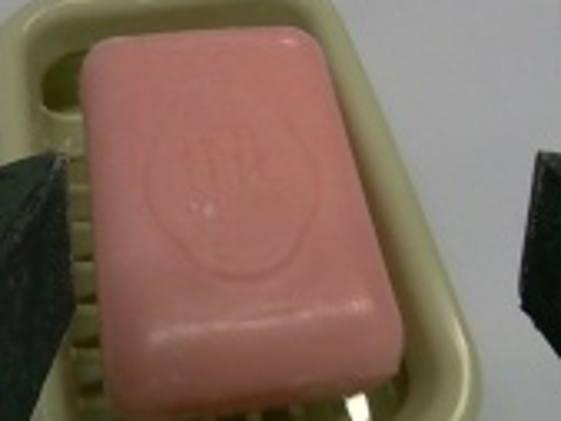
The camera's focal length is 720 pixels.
Input: Which is the far one, the surface at [317, 81] or the surface at [536, 4]?
Output: the surface at [536, 4]
Input: What depth does the camera see the pink soap bar at [234, 217] at? Give it in cm. Roughly is fine. Spell it out.
Output: thirteen centimetres
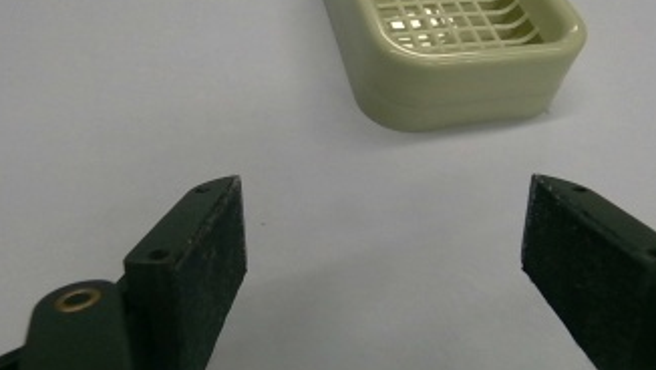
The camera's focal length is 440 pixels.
Input: Which is the far one, the surface at [564, 171] or the surface at [190, 15]?
Output: the surface at [190, 15]
Input: What depth does the camera see the soap dish at [451, 33] at? Give it in cm. Roughly is fine. Spell it out.
Output: seventeen centimetres
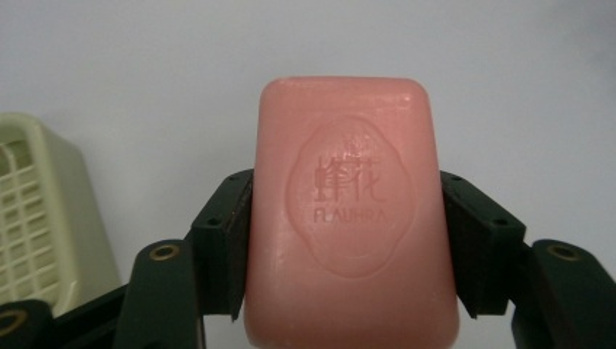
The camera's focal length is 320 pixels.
Input: Which is the far one, the soap at [350, 218] or the surface at [144, 103]?
Output: the surface at [144, 103]
Input: What depth does the camera see the surface at [438, 96] at? Give it in cm. Roughly is fine. Spell it out.
Output: twenty-one centimetres
